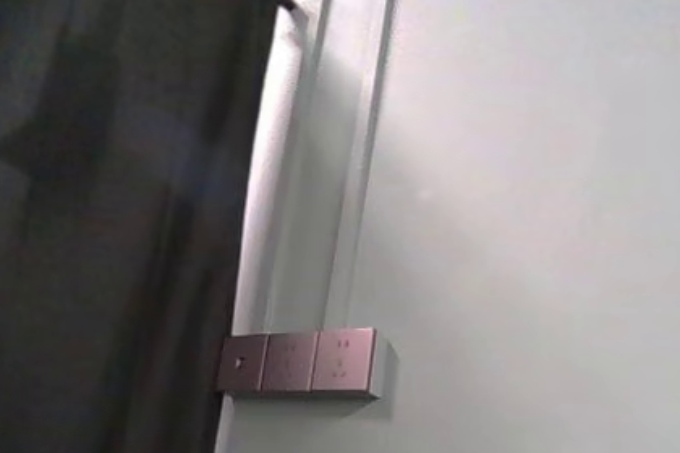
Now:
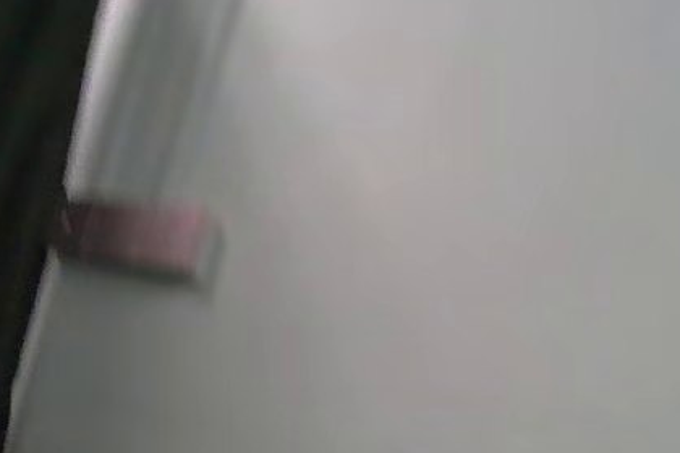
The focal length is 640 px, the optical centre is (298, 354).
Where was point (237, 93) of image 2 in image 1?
[386, 217]
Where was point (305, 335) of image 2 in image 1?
[500, 437]
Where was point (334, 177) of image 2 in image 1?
[500, 276]
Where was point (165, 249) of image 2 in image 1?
[341, 371]
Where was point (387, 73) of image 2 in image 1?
[536, 172]
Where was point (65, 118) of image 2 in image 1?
[228, 267]
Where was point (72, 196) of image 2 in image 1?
[240, 335]
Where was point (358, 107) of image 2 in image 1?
[512, 208]
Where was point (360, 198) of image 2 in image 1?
[532, 292]
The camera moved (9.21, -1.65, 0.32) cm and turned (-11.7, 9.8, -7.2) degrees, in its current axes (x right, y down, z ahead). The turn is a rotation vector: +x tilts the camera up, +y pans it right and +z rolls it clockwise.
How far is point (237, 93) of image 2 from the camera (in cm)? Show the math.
Match in image 1: (386, 217)
Lens distortion: small
With the camera's turn undone = (386, 217) rotated by (11.7, -9.8, 7.2) degrees = (304, 81)
Shift in x = 304 - 237 = 67 px
Pixels from centre = 304 - 298 = 6 px
Depth = (focal length × move right - pixels from centre × move ahead) / shift = (640 × 9.21 - 6 × 0.32) / 67 = (5894.4 - 1.92) / 67 = 5892.48 / 67 = 87.9 cm
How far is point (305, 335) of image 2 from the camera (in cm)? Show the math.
Match in image 1: (500, 437)
Lens distortion: small
With the camera's turn undone = (500, 437) rotated by (11.7, -9.8, 7.2) degrees = (380, 322)
Shift in x = 380 - 305 = 75 px
Pixels from centre = 380 - 298 = 82 px
Depth = (focal length × move right - pixels from centre × move ahead) / shift = (640 × 9.21 - 82 × 0.32) / 75 = (5894.4 - 26.24) / 75 = 5868.16 / 75 = 78.2 cm
